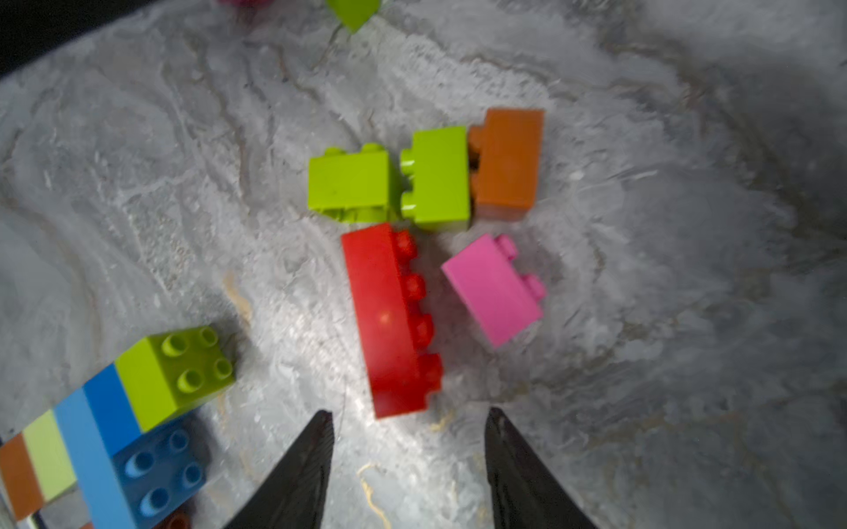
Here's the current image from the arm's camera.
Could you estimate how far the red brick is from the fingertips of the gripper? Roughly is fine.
About 33 millimeters straight-line.
